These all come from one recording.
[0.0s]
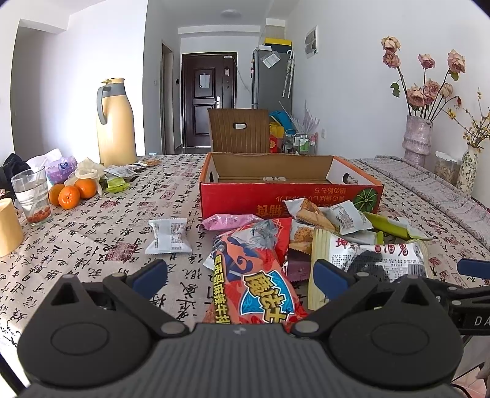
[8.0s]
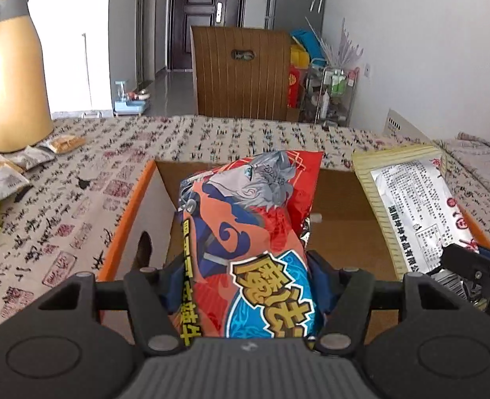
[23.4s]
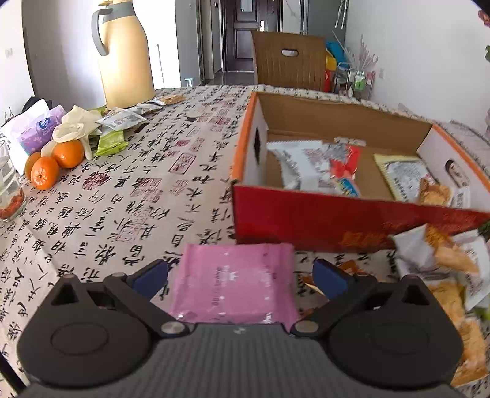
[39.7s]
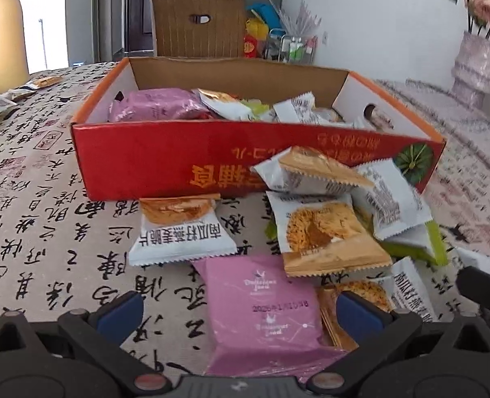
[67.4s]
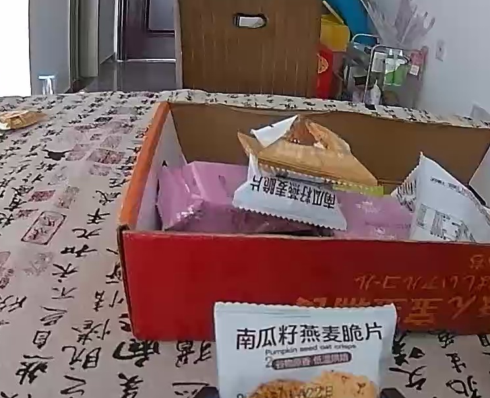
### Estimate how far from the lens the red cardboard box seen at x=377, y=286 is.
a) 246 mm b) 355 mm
a) 246 mm

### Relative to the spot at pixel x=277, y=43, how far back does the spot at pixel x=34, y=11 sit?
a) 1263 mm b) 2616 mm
a) 1263 mm

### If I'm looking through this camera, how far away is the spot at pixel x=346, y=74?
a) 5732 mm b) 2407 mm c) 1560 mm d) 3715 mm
b) 2407 mm

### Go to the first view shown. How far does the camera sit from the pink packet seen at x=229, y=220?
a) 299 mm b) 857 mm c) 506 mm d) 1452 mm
a) 299 mm

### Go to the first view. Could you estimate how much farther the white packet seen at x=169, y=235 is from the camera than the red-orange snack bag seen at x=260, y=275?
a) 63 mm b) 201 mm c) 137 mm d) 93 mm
d) 93 mm

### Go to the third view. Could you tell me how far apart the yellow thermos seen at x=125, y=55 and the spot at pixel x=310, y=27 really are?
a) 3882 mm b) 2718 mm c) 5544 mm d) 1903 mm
b) 2718 mm

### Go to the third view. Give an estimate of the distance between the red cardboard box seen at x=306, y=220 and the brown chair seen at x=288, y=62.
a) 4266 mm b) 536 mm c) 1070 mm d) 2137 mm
c) 1070 mm

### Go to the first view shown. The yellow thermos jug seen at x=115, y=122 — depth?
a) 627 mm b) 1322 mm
a) 627 mm

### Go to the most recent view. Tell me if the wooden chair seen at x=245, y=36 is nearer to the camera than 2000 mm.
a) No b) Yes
b) Yes

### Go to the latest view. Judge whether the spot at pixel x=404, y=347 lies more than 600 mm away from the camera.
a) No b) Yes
a) No

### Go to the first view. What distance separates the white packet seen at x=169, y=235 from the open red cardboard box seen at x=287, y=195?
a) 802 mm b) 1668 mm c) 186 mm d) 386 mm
c) 186 mm

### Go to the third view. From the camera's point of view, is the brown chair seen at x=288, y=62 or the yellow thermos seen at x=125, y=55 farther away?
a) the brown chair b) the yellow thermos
a) the brown chair

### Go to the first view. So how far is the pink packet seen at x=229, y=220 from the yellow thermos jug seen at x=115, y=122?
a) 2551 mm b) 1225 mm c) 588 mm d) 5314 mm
c) 588 mm

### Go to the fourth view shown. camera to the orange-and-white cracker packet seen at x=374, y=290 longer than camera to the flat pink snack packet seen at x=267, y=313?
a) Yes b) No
a) Yes

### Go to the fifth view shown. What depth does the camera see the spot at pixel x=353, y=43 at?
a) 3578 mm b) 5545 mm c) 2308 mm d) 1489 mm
c) 2308 mm

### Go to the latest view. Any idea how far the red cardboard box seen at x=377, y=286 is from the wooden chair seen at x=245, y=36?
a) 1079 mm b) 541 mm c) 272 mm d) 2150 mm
a) 1079 mm

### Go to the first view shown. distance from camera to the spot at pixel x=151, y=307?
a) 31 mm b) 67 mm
b) 67 mm

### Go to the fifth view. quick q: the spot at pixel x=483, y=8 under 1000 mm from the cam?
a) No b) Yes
a) No

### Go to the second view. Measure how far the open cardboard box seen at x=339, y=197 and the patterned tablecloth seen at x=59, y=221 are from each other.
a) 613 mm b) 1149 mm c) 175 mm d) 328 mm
d) 328 mm

